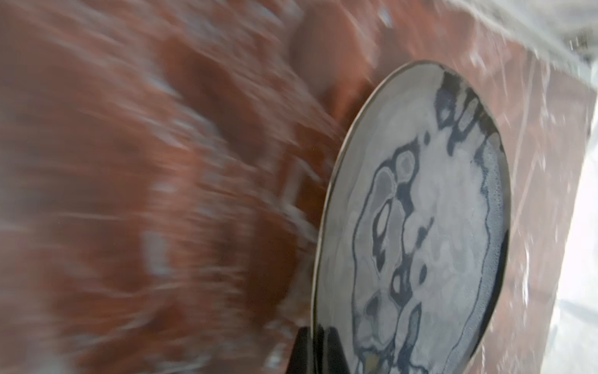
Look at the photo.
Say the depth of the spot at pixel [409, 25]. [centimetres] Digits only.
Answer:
11.5
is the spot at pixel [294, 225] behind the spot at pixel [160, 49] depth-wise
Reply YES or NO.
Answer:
YES
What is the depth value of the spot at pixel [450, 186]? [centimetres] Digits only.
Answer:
13.0
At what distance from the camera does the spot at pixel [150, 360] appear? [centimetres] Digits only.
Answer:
7.5
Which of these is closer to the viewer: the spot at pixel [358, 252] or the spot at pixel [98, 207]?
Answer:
spot at pixel [98, 207]
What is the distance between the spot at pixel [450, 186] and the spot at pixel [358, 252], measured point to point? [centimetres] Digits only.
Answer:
6.8
